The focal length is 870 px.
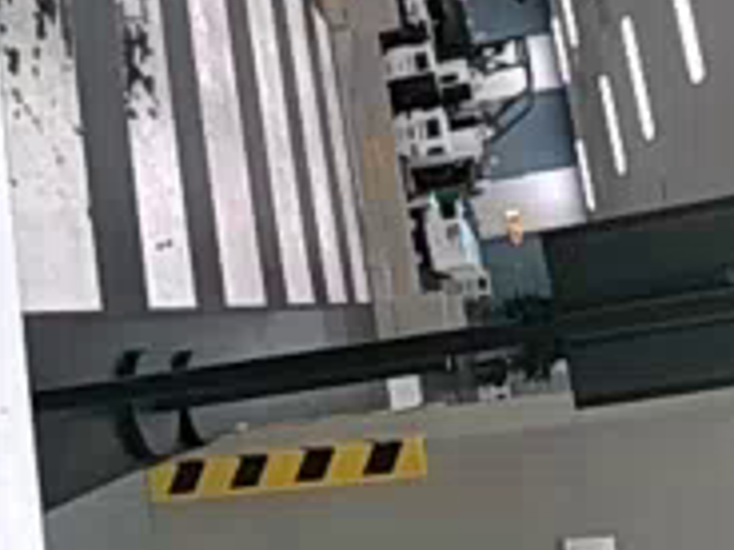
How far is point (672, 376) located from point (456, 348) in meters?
0.397

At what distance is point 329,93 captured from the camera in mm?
6153

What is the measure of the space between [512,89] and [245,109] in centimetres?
363.0

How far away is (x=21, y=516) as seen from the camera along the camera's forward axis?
0.587m

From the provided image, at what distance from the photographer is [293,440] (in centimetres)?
255.6

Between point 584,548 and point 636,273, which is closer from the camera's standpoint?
point 636,273

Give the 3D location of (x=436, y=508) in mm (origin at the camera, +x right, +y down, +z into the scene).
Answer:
(172, 593, 2304)

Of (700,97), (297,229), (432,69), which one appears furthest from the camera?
(432,69)

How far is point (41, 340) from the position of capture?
2007 millimetres

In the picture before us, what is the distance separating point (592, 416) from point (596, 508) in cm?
22.2

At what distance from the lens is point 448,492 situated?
2.300 m

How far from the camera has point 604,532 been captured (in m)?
2.227

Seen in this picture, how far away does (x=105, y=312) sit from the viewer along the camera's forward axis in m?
2.346

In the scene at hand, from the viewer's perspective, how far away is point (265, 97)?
4372 millimetres

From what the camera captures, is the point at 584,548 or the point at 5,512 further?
the point at 584,548

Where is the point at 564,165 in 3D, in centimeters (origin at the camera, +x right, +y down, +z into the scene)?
(155.6, -88.6, 700.0)

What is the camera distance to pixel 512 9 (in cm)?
707.9

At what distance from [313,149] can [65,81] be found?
9.832 feet

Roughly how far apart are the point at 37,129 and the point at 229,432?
4.346 ft

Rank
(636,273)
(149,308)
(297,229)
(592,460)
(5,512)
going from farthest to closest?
1. (297,229)
2. (149,308)
3. (592,460)
4. (636,273)
5. (5,512)

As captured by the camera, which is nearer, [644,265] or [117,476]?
[644,265]

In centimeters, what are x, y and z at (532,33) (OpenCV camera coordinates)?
(133.9, -197.7, 704.9)

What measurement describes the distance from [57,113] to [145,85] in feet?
2.188
